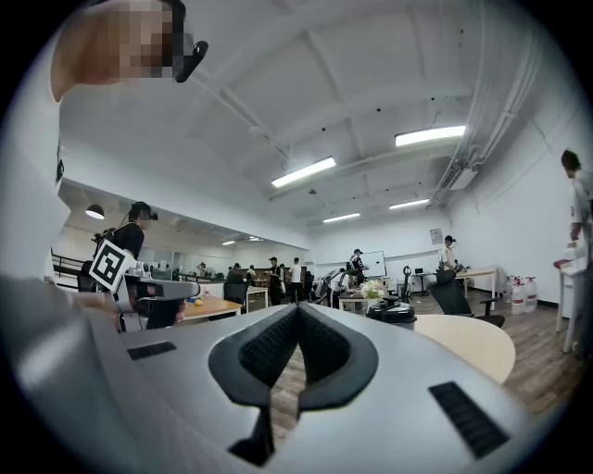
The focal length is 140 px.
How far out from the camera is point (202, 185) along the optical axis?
2.524 meters

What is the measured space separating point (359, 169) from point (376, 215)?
2.570 metres

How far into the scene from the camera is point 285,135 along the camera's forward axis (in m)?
2.401

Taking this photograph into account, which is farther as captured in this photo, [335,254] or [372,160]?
[335,254]

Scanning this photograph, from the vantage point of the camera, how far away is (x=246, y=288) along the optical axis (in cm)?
256.6

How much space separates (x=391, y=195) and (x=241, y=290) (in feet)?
16.554

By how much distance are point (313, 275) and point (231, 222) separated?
4161 mm

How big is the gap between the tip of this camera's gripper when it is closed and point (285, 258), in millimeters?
6526

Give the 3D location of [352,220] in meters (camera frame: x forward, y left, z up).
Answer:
(5.600, -2.251, 0.635)

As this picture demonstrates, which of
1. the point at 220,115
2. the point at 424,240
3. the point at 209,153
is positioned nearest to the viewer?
the point at 220,115

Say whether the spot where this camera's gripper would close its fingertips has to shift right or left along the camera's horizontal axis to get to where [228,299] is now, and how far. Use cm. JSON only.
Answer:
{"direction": "left", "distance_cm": 133.1}

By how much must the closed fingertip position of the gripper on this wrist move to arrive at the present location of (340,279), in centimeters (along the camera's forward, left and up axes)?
(245.9, -81.2, -78.1)

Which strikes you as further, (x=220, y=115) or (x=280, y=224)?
(x=280, y=224)

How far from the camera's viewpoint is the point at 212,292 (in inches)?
89.01

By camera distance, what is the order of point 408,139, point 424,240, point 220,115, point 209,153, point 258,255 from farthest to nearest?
point 258,255 > point 424,240 > point 209,153 > point 220,115 > point 408,139

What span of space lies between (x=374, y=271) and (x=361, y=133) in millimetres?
4430

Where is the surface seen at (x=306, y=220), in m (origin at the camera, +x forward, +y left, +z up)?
(6.046, -0.328, 0.663)

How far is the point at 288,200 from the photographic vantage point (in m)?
4.654

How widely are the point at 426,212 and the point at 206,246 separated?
9404 mm

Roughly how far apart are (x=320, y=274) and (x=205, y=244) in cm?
545.2

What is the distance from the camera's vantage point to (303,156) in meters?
2.961

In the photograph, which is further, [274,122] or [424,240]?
[424,240]

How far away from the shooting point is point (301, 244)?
5623 millimetres

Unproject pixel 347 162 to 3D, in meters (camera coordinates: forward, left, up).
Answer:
(3.061, -1.195, 1.789)

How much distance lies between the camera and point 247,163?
3.068 m

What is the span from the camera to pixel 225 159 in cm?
289.5

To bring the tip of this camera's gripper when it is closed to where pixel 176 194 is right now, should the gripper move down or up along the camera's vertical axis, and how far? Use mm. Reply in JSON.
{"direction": "up", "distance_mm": 822}
